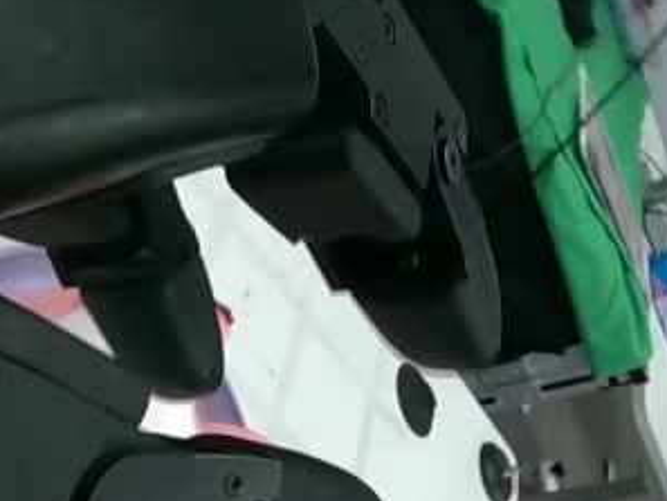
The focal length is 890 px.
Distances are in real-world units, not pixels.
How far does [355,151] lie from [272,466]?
46 mm

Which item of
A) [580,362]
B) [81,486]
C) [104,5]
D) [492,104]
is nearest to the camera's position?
[104,5]

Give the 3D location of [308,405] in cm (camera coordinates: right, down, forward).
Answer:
(-1.5, 9.5, 53.8)

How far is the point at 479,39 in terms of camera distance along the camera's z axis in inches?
34.40

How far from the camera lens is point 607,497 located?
1384 mm

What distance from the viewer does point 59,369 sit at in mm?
97

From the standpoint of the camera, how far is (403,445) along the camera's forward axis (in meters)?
0.629

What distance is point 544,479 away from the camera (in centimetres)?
292.9

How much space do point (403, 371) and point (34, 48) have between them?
61.6cm

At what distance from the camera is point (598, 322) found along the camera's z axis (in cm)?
101.7

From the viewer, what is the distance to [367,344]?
63.1 centimetres

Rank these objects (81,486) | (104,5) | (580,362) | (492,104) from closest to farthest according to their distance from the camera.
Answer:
(104,5) → (81,486) → (492,104) → (580,362)

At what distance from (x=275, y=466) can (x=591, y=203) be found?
912 mm

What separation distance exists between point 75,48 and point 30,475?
1.83 inches

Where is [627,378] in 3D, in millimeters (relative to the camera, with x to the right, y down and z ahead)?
(360, 157, 1078)

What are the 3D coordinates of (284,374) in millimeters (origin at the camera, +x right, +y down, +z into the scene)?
(-29, 74, 527)

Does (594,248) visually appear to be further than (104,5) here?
Yes

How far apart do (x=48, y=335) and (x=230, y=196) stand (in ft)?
1.464

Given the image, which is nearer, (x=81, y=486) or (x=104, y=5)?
(x=104, y=5)

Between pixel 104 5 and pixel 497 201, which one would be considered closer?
pixel 104 5

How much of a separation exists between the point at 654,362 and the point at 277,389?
89.6 cm

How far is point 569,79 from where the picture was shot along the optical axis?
105.1 cm

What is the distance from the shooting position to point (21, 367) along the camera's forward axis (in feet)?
0.299
